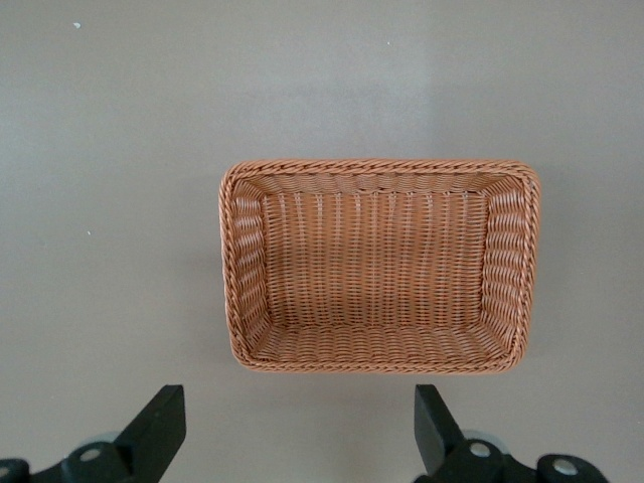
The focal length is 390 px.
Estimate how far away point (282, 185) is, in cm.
44.9
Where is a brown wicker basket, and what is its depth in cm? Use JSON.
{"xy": [382, 165], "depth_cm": 40.9}
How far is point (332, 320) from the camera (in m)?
0.50
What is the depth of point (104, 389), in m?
0.54
